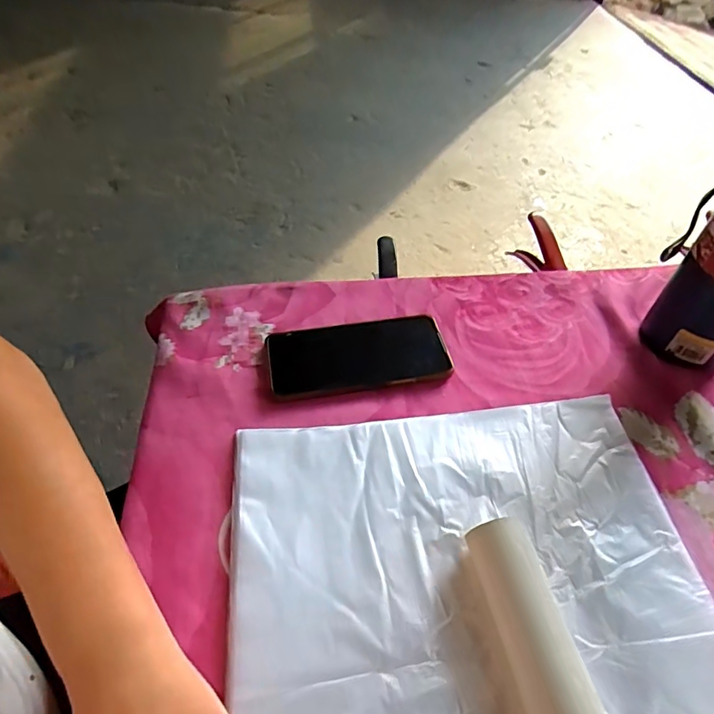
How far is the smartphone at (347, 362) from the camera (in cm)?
45.8
